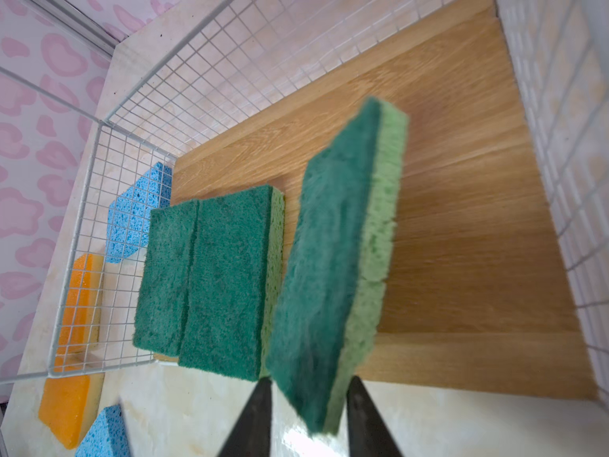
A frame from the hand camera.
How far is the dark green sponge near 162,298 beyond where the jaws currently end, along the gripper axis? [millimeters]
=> roughly 112 millimeters
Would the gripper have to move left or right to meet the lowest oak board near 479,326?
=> right
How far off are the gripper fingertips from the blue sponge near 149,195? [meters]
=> roughly 0.290 meters
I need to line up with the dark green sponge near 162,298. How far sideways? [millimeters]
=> left by 115 millimeters
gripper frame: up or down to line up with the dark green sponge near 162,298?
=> down
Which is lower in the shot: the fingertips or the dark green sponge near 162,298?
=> the fingertips
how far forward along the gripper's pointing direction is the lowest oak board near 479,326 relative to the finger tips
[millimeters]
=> roughly 24 millimeters
